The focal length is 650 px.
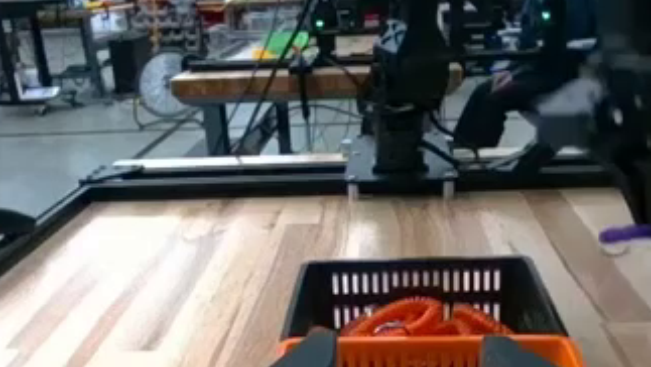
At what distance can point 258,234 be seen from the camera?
27.21 inches

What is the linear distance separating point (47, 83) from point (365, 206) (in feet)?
14.252

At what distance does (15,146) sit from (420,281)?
14.665 feet

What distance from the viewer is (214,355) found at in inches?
17.56

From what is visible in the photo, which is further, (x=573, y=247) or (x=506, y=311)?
(x=573, y=247)

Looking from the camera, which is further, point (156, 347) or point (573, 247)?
point (573, 247)

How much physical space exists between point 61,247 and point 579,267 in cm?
51.9

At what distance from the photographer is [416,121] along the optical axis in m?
0.749

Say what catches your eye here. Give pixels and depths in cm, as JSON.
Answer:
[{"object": "keychain", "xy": [629, 234], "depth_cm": 51.1}]

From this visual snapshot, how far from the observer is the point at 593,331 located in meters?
0.443

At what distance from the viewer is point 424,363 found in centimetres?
34.4

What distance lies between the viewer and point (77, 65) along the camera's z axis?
4.671 meters

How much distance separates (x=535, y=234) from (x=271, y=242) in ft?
0.866

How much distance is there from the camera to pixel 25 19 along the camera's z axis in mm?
4606

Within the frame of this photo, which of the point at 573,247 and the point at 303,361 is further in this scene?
the point at 573,247

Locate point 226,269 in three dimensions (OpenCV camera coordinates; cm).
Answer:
(-9.0, 8.0, 60.3)

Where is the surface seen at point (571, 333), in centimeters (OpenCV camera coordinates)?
(17.5, 10.6, 44.6)

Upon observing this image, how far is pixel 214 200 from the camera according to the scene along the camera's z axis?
2.697ft
